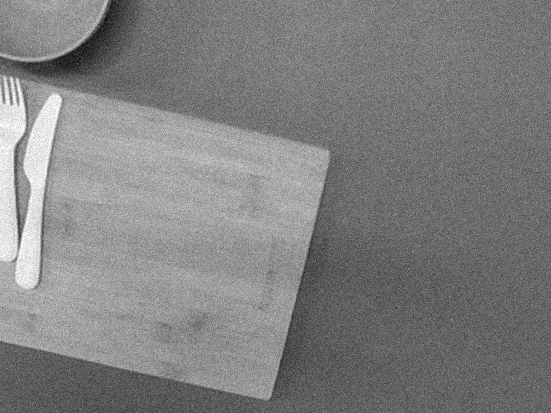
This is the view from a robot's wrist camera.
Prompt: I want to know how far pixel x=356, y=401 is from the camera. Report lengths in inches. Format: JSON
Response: {"result_in": 22.4}

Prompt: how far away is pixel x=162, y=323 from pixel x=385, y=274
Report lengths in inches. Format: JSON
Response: {"result_in": 8.2}

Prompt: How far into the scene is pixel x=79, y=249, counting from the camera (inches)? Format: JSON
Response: {"result_in": 21.2}

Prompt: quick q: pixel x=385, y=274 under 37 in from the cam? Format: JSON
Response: {"result": true}

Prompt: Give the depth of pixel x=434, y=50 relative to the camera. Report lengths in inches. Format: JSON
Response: {"result_in": 20.7}

